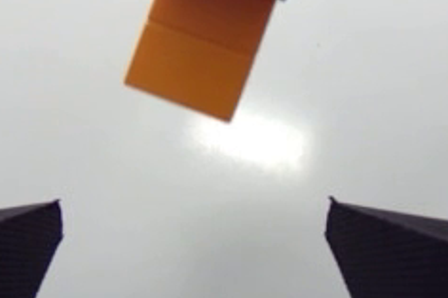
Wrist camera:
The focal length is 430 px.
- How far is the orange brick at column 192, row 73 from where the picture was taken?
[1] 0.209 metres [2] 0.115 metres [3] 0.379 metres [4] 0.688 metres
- 2
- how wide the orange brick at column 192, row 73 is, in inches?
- 0.7 inches
